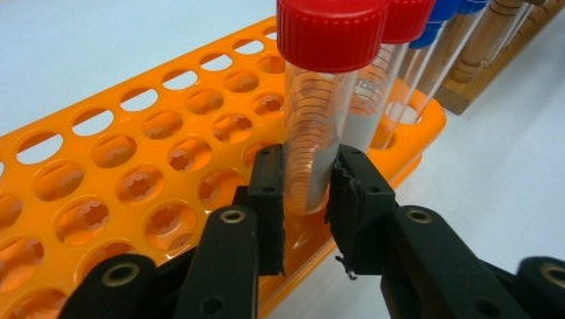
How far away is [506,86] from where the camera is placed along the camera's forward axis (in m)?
0.23

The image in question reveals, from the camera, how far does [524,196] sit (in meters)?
0.17

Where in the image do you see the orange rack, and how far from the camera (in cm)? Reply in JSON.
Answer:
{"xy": [126, 174], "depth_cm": 11.8}

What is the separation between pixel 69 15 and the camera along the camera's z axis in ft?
0.88

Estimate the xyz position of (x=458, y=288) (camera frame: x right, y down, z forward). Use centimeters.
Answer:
(2.9, 2.1, 4.9)

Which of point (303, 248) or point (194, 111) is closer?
point (303, 248)

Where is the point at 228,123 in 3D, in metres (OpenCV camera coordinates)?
(-0.025, -0.016, 0.138)

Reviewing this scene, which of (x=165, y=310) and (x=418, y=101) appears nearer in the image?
(x=165, y=310)

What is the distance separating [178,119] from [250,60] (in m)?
0.05

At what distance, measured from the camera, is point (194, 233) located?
0.10m

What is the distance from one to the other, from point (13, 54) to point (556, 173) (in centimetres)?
39.8

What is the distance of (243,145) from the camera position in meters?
0.13

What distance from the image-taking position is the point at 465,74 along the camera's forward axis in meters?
0.20

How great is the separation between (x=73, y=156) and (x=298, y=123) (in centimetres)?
10.7

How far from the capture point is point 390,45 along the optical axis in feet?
0.20

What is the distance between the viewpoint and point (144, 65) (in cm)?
23.1

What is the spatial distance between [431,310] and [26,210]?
13.2 cm
